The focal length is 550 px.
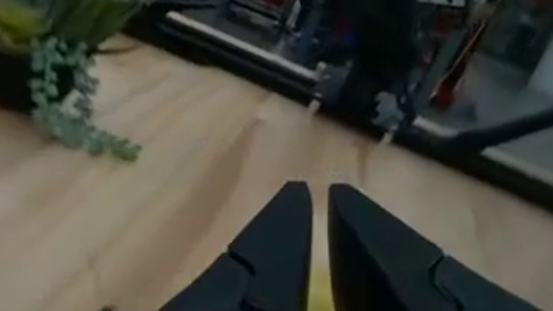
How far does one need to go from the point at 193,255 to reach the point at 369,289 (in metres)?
0.319

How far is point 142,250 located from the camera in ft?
1.211

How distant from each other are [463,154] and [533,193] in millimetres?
113

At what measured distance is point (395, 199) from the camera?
602 millimetres

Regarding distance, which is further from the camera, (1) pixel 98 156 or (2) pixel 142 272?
(1) pixel 98 156

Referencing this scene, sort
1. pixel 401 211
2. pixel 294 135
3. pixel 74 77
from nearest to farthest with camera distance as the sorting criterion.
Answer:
pixel 74 77, pixel 401 211, pixel 294 135

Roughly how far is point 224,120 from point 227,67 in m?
0.176

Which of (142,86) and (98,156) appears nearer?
(98,156)

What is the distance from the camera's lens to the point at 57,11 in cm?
45.6

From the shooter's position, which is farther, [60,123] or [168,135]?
[168,135]

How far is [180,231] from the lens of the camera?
404mm

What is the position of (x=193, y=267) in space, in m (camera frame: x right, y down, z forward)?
(-0.055, 0.074, 0.374)

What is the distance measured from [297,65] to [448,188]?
294 millimetres

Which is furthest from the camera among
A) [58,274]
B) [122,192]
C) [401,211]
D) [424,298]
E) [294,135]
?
[294,135]

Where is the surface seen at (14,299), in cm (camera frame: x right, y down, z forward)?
(-13.9, 7.6, 29.7)

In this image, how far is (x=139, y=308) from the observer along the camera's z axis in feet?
1.063

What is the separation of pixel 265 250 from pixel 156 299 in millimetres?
277

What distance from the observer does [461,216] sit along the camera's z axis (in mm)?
629

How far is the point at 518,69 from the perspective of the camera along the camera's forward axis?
4.319 metres

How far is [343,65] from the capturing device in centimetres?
76.2

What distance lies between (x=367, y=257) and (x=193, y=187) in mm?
396

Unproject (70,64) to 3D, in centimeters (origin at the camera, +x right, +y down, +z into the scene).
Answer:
(-16.8, -7.5, 44.8)

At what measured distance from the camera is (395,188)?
2.052 ft
